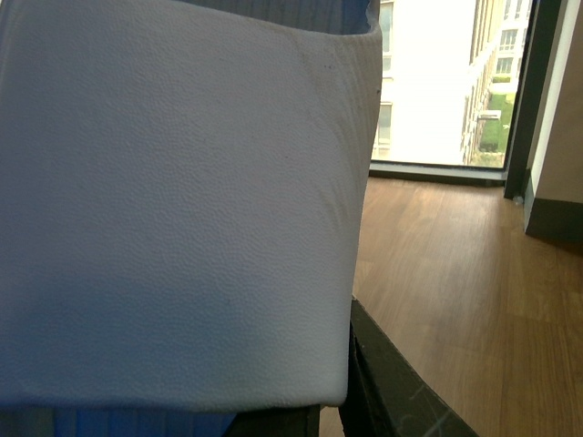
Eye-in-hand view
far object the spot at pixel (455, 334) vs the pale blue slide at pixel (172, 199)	The spot at pixel (455, 334)
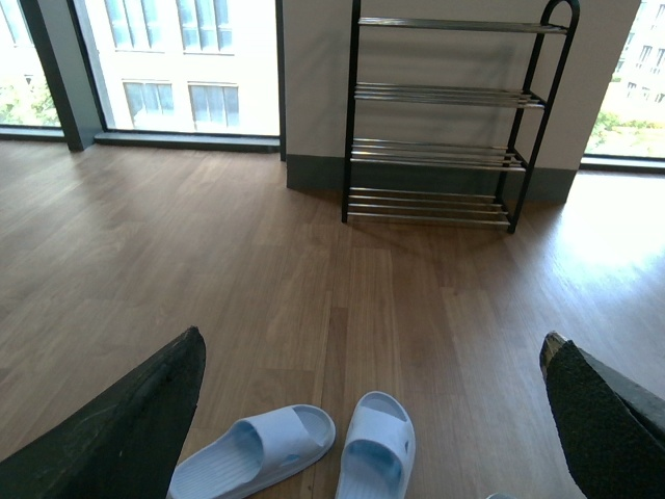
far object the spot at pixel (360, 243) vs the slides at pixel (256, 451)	The spot at pixel (360, 243)
